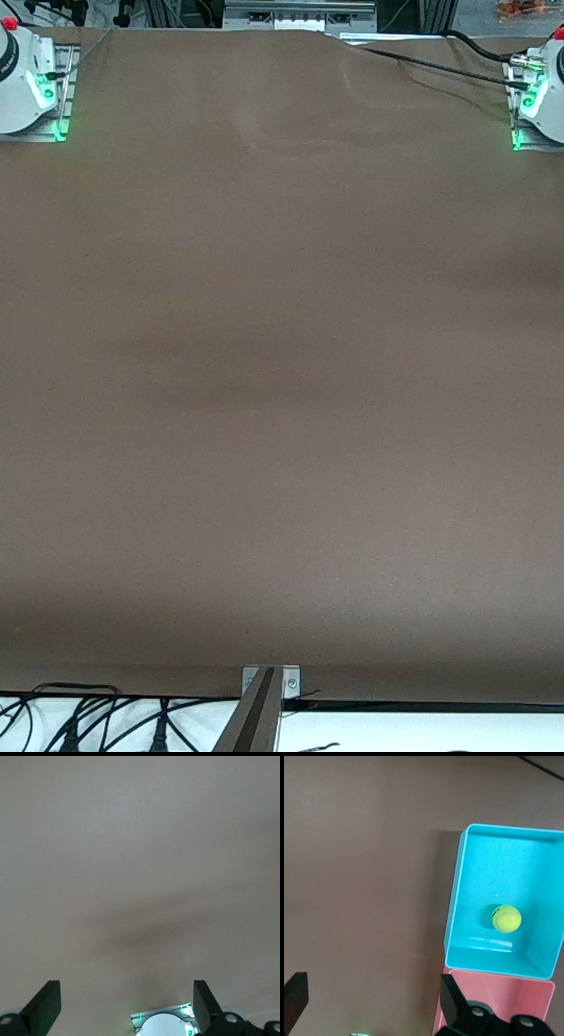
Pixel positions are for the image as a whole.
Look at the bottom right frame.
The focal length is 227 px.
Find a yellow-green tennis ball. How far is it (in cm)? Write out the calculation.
Pixel: (506, 919)
Opposite edges: (506, 905), (506, 932)
Size in pixels = 932 - 905 = 27 px
True size ~ 6.6 cm
Depth = focal length * true size / size in pixels = 227 * 6.6 / 27 = 55.5 cm
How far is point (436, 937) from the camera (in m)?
0.61
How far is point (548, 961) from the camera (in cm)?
51.2
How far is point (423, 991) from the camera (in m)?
0.65
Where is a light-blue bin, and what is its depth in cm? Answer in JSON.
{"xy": [455, 896], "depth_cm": 50.7}
